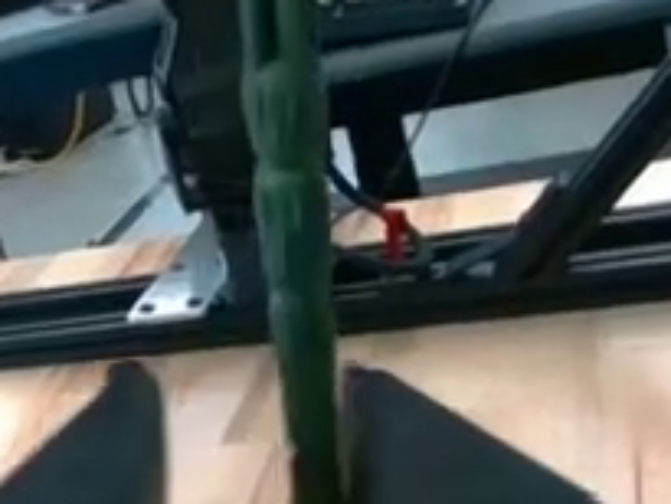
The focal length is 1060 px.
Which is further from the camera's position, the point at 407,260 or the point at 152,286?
the point at 152,286

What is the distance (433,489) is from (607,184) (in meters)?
0.45

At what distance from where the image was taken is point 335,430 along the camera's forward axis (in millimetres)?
105

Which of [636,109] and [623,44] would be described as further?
[623,44]

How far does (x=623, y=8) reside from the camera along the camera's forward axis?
823 millimetres

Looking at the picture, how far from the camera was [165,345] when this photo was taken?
59.9 centimetres

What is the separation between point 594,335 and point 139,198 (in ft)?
10.01

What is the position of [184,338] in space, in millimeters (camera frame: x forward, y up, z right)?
(595, -49, -87)

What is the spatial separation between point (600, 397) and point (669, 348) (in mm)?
45

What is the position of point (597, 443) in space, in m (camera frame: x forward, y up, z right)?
(0.440, -0.075, 0.100)

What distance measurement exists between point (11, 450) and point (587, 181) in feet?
1.04

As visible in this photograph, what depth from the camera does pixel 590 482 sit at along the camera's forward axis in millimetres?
420

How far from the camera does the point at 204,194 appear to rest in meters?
0.57

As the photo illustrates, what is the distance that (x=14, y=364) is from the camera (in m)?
0.63

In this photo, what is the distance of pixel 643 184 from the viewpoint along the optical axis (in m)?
0.63

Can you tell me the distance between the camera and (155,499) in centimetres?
8.7

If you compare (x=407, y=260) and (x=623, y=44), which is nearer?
(x=407, y=260)

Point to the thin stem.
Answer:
(286, 286)
